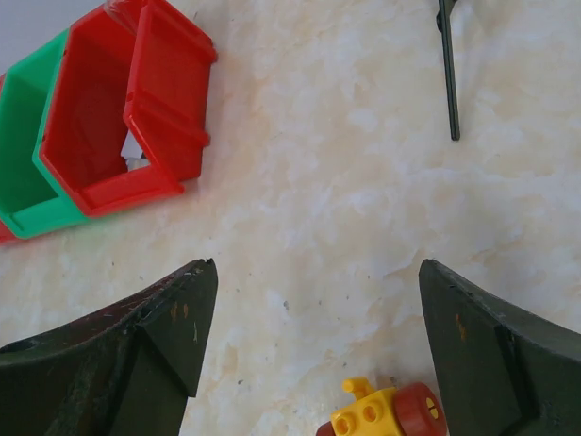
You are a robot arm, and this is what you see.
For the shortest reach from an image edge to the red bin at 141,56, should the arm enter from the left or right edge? left
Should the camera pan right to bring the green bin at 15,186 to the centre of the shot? no
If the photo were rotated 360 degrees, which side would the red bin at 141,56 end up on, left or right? left
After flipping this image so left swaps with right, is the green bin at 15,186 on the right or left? right
